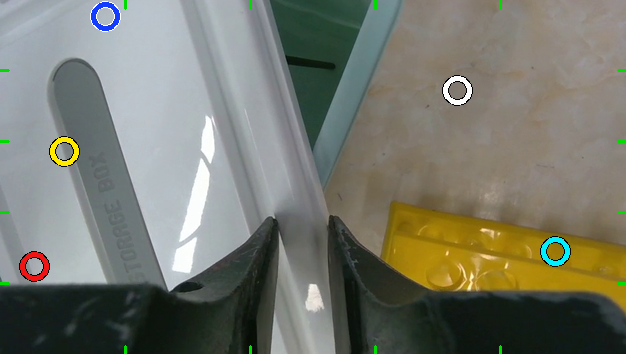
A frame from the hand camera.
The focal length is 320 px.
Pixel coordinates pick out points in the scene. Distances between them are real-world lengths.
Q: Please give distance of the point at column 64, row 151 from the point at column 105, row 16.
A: 7.4 cm
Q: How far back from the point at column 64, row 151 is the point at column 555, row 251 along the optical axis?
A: 7.9 cm
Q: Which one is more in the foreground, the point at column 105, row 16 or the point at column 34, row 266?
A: The point at column 105, row 16
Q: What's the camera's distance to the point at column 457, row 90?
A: 26.7 cm
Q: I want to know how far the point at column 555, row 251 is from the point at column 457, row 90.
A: 14.8 cm
